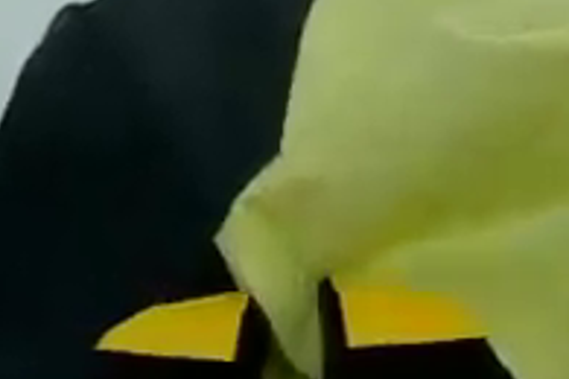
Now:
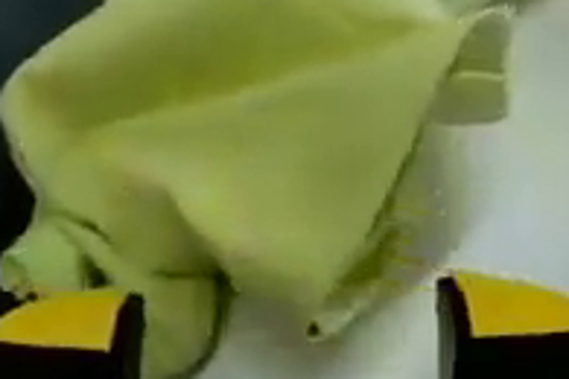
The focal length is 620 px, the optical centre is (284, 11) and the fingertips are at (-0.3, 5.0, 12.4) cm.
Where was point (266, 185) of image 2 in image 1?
out of view
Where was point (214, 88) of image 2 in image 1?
[525, 201]
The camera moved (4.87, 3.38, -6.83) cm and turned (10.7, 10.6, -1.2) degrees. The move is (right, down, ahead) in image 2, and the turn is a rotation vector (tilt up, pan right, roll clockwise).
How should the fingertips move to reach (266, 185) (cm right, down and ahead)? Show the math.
In image 1: out of view, so can't triangulate
Depth ~ 14.3 cm
Right of the camera = (x - centre x) * depth / focal length = (266 - 284) * 14.3 / 620 = -0.4 cm
Down from the camera = (y - centre y) * depth / focal length = (185 - 11) * 14.3 / 620 = 4.0 cm
Offset = (right, down, depth) - fingertips = (-0.4, 4.0, 14.3) - (-0.3, 5.0, 12.4) = (-0.1, -1.0, 1.9) cm
Between the fingers? no
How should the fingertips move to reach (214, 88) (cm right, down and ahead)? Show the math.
In image 1: (525, 201)
Lens distortion: large, but it mostly cancels out here
Corrected for the turn = (525, 201) rotated by (-10.7, -10.6, 1.2) degrees = (408, 327)
Disparity in y = 327 - 88 = 239 px
Pixels from centre = 327 - 11 = 316 px
Depth = (focal length * move down - pixels from centre * move ahead) / disparity = (620 * 3.38 - 316 * (-6.83)) / 239 = (2095.6 - (-2158.28)) / 239 = 4253.88 / 239 = 17.8 cm
Right of the camera = (x - centre x) * depth / focal length = (214 - 284) * 17.8 / 620 = -2.0 cm
Down from the camera = (y - centre y) * depth / focal length = (88 - 11) * 17.8 / 620 = 2.2 cm
Offset = (right, down, depth) - fingertips = (-2.0, 2.2, 17.8) - (-0.3, 5.0, 12.4) = (-1.7, -2.8, 5.4) cm
Between the fingers? no
